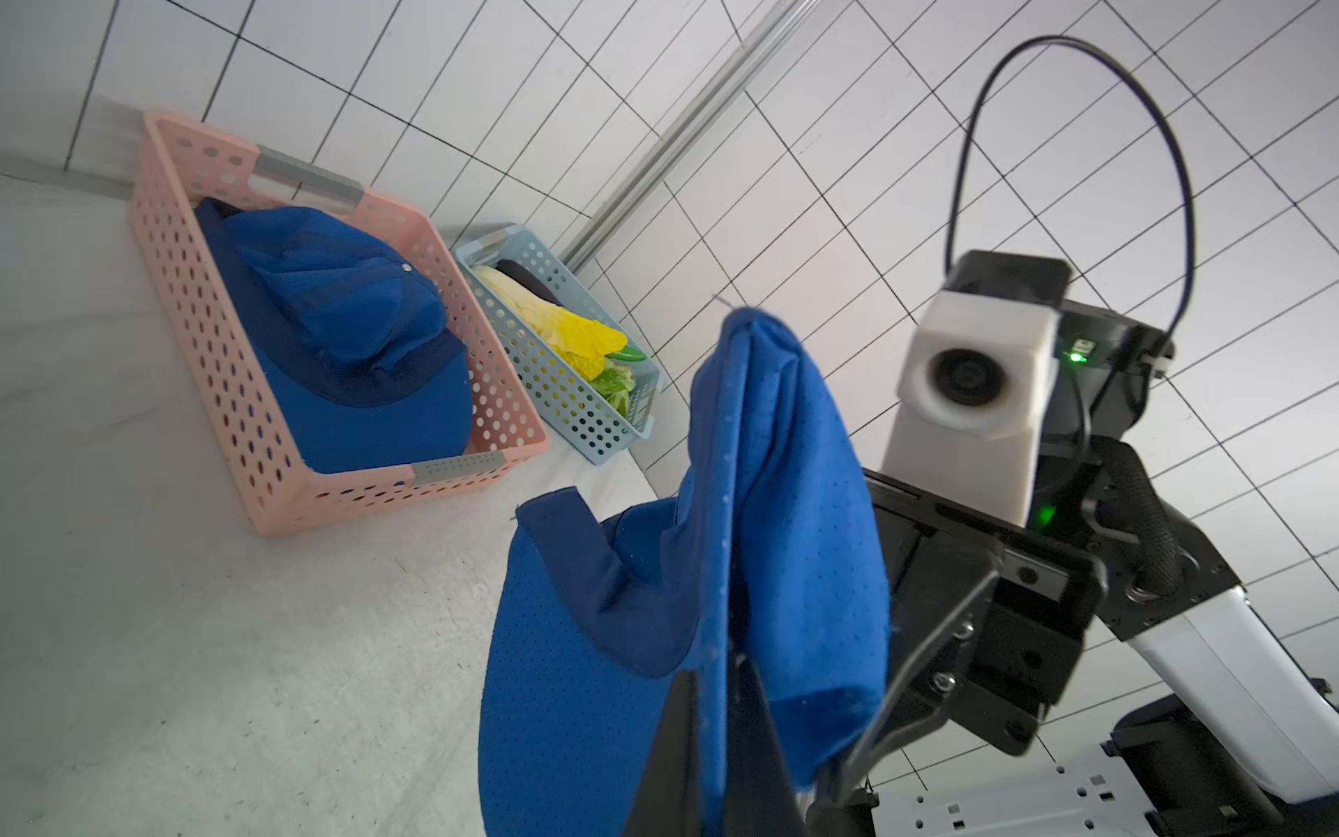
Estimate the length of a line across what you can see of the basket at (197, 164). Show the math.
Physical size ≈ 22.6 cm
Opposite edges: (184, 355), (444, 245)
Apparent size = √((444 − 184)² + (355 − 245)²) = 282 px
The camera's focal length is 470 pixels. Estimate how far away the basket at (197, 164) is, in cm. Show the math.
Distance = focal length × physical size / apparent size = 470 × 22.6 / 282 = 37.7 cm
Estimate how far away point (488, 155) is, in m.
0.560
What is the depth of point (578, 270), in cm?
79.5
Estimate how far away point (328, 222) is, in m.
0.387
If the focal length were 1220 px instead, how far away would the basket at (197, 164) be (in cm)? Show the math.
Distance = focal length × physical size / apparent size = 1220 × 22.6 / 282 = 97.8 cm
